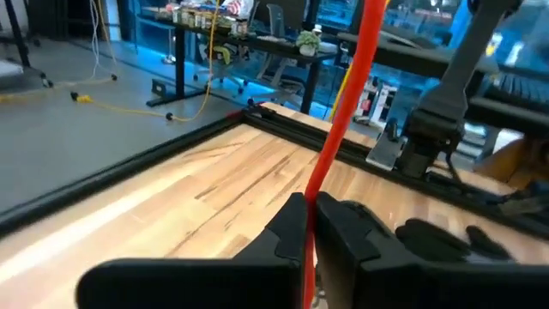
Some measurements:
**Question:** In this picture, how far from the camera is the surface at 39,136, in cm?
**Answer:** 183.4

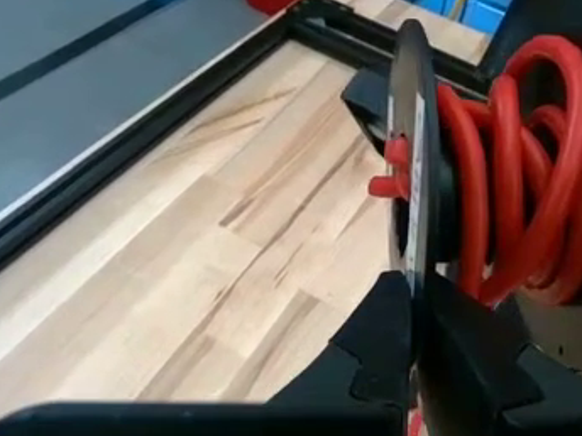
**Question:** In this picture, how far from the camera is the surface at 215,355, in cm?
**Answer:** 38.4

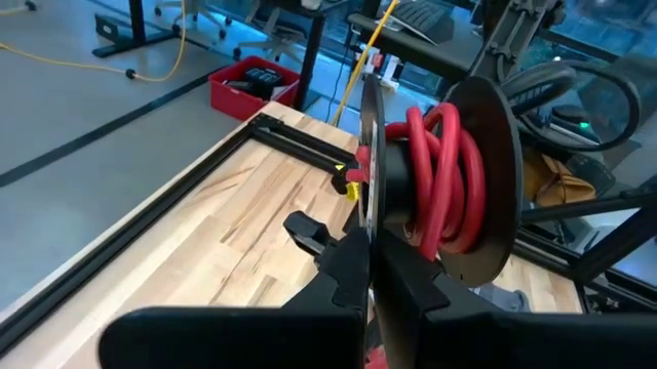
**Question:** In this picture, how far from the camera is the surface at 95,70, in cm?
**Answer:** 219.7

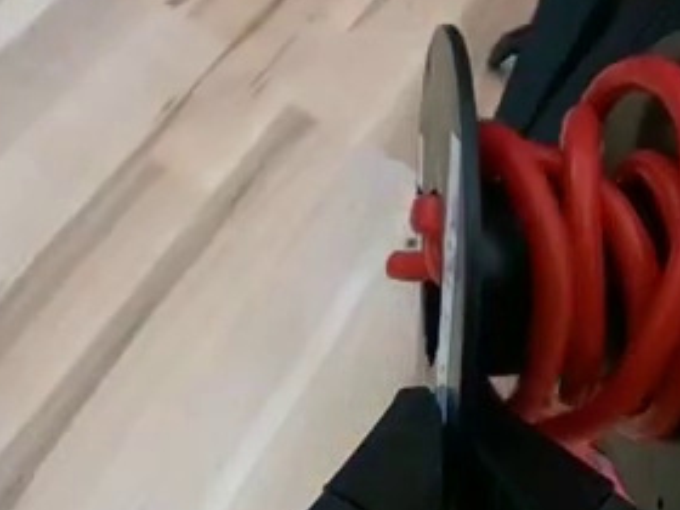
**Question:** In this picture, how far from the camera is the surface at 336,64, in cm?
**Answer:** 42.8

